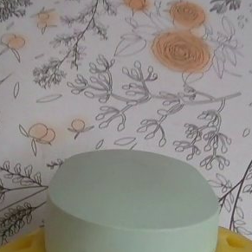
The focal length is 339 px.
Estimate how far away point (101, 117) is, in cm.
18.1
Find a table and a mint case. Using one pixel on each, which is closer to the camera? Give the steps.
Table: pixel (189, 46), depth ≈ 22.3 cm
Mint case: pixel (132, 237), depth ≈ 6.0 cm
Compare the depths: 6.0 < 22.3
Closer: mint case
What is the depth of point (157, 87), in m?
0.20
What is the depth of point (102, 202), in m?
0.07
